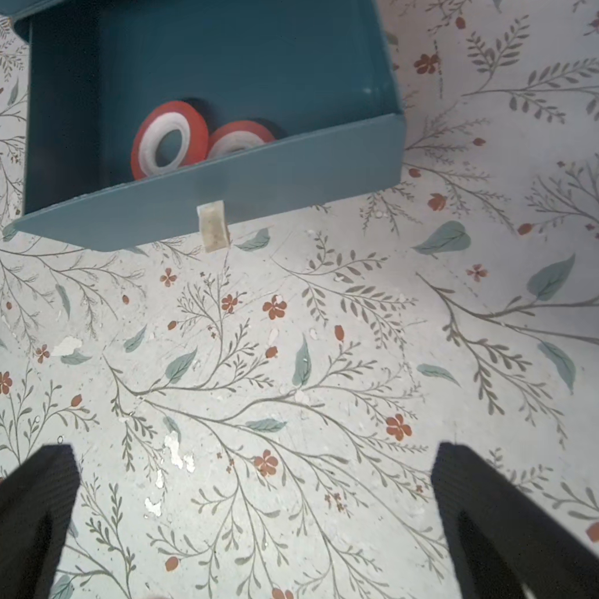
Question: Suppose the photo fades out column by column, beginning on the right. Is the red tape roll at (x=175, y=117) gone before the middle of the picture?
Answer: no

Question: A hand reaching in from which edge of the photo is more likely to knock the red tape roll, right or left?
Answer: left

